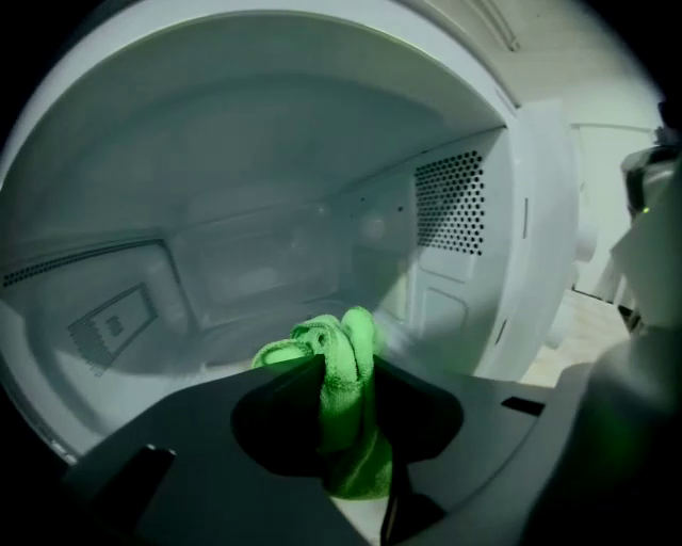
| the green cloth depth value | 8.7 cm |
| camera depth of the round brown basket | no round brown basket in this image |
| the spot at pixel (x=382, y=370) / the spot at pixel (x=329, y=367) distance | 3.1 cm |
